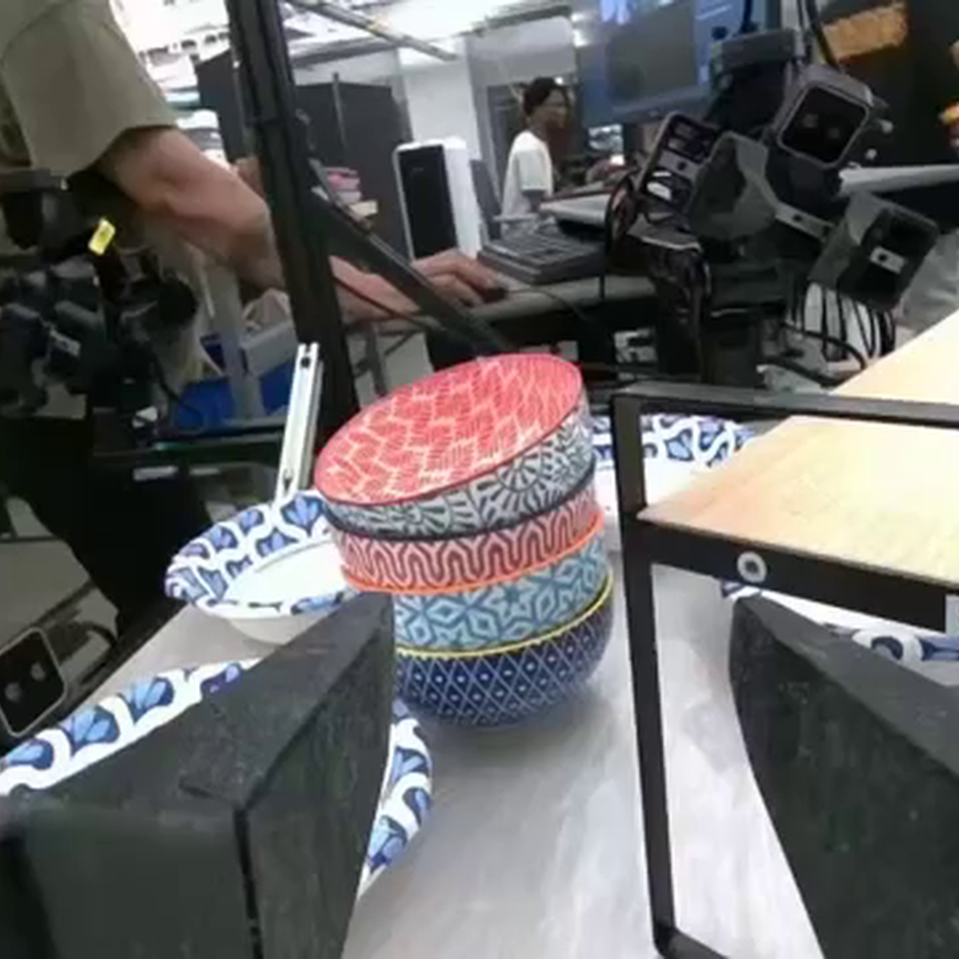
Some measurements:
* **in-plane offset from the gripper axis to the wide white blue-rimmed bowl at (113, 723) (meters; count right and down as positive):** -0.188, 0.193
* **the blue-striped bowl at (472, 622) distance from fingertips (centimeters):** 26.0
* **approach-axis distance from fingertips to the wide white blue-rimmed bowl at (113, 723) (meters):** 0.246
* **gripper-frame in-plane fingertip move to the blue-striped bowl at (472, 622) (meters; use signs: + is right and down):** -0.017, 0.127
